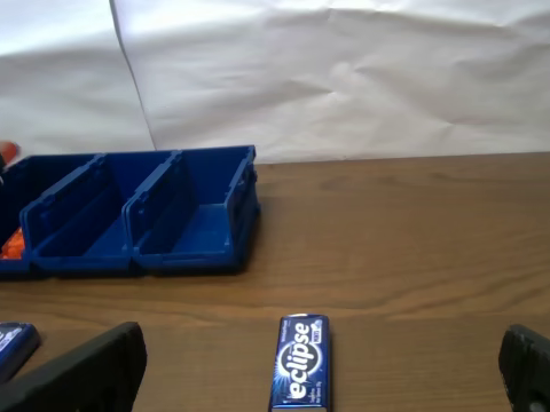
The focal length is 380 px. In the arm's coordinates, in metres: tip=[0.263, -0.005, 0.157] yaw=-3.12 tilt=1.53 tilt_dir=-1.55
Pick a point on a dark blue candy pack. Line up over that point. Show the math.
Dark blue candy pack: pixel (300, 382)
Spot straight below the gripper: below the image
Gap right in the image ≈ -0.025 m
Gap up in the image ≈ 0.082 m
Image right, in the arm's axes = (cos(yaw), sin(yaw)) = (cos(-3.12), sin(-3.12)) = (-1.000, -0.022)
Image up, in the arm's axes = (-sin(yaw), cos(yaw)) = (0.022, -1.000)
Move = gap right · image right + gap up · image up = -0.025 · (-1.000, -0.022) + 0.082 · (0.022, -1.000) = (0.027, -0.081) m
Goal = tip + move = (0.263, -0.005) + (0.027, -0.081) = (0.290, -0.086) m
Distance to move = √(0.027² + (-0.081)²) = 0.085 m
Lined up already (within 0.02 m)? 0.085 ≥ 0.02, so no
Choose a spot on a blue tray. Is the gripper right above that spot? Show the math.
Blue tray: pixel (150, 223)
Spot straight below the gripper: below the image
Gap right in the image ≈ -0.188 m
Gap up in the image ≈ 0.245 m
Image right, in the arm's axes = (cos(yaw), sin(yaw)) = (cos(-3.12), sin(-3.12)) = (-1.000, -0.022)
Image up, in the arm's axes = (-sin(yaw), cos(yaw)) = (0.022, -1.000)
Move = gap right · image right + gap up · image up = -0.188 · (-1.000, -0.022) + 0.245 · (0.022, -1.000) = (0.193, -0.241) m
Goal = tip + move = (0.263, -0.005) + (0.193, -0.241) = (0.456, -0.246) m
Distance to move = √(0.193² + (-0.241)²) = 0.309 m
Lined up (within 0.02 m)? 0.309 ≥ 0.02, so no
